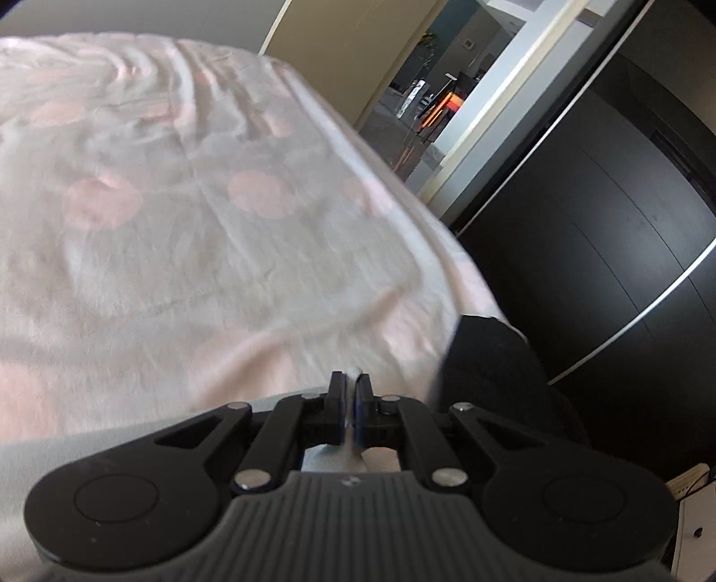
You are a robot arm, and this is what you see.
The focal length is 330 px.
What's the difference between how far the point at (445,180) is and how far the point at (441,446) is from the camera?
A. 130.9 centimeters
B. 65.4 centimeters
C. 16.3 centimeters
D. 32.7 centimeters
A

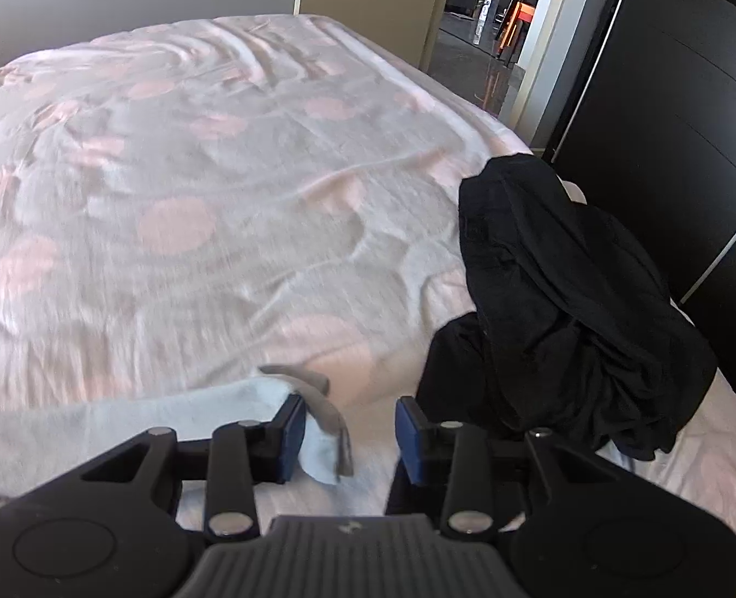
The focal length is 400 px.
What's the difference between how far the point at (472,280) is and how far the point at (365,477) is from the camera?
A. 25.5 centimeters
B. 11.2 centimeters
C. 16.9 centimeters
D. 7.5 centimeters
B

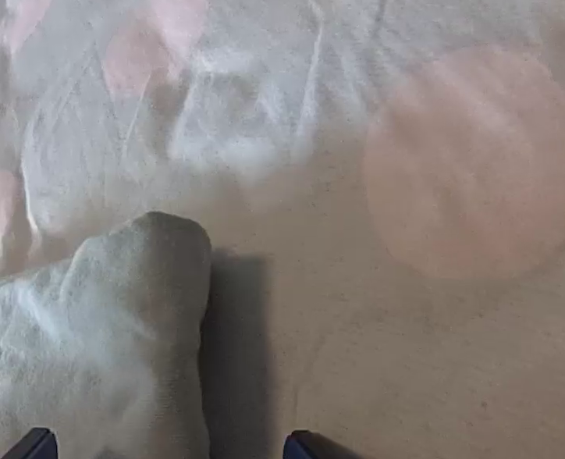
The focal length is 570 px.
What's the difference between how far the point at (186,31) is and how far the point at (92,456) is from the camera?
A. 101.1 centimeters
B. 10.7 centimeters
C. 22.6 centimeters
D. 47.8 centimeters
B

